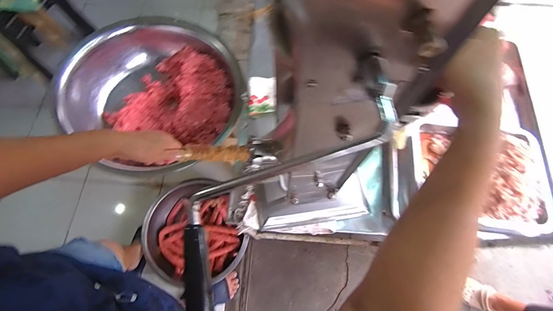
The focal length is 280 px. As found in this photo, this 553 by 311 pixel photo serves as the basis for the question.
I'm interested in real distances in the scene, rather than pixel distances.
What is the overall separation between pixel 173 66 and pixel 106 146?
2.377ft

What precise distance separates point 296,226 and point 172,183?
819 mm

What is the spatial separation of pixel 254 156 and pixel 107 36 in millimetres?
792

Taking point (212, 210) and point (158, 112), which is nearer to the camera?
point (158, 112)

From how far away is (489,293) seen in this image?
1.206 m

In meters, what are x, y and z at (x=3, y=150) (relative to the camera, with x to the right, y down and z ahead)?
(-0.346, -0.007, 0.357)

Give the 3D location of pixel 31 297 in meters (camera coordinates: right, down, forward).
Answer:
(-0.204, 0.118, 0.235)

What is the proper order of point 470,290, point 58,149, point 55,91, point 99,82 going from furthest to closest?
point 470,290 → point 99,82 → point 55,91 → point 58,149

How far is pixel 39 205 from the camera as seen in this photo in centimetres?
115.0

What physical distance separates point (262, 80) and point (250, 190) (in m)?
0.309

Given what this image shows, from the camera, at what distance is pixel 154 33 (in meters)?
1.051

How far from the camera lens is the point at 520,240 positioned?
48.6cm

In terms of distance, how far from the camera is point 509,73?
83.0 cm

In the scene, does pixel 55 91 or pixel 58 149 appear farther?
pixel 55 91

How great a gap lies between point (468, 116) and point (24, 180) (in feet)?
1.785

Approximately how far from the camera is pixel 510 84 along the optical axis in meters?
0.822

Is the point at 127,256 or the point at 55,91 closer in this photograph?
the point at 55,91

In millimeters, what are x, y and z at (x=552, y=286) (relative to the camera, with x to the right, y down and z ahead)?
(1253, 592, 1275)

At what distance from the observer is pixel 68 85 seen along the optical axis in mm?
935

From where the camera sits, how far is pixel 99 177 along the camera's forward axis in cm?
138.4

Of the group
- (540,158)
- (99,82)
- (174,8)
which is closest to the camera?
(540,158)

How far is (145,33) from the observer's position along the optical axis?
1048 millimetres

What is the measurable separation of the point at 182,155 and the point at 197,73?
0.581 metres
